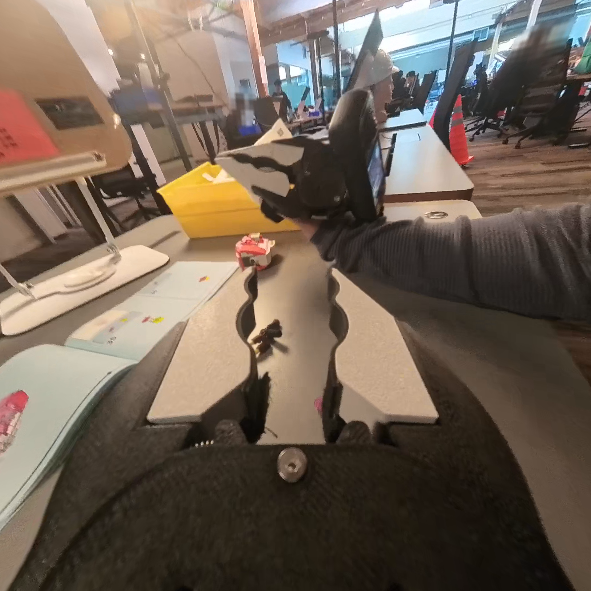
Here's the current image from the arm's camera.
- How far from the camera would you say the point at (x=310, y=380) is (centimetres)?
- That's 19.6 centimeters.
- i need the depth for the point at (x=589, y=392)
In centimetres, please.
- About 15.8 centimeters from the camera.
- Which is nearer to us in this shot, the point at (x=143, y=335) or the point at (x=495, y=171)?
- That would be the point at (x=143, y=335).
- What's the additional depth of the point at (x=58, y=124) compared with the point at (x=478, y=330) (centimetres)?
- Just about 13.7 centimeters.
